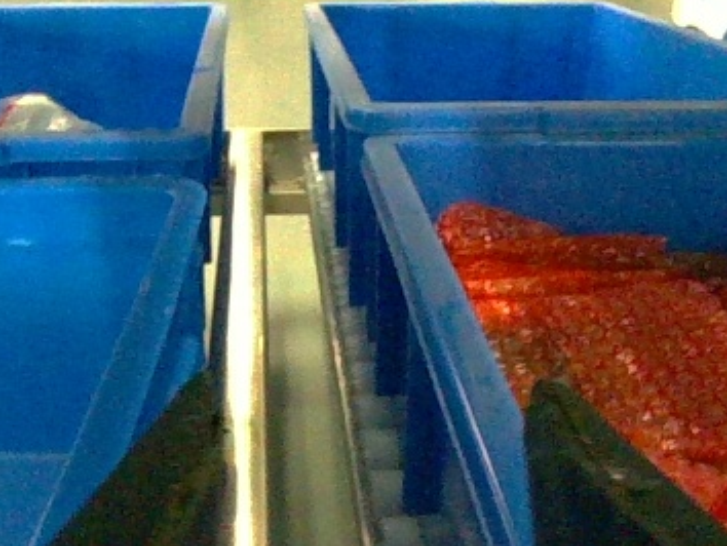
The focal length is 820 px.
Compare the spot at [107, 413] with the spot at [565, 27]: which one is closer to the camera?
the spot at [107, 413]

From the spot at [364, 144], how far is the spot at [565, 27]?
588 mm

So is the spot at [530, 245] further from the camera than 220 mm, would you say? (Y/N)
Y

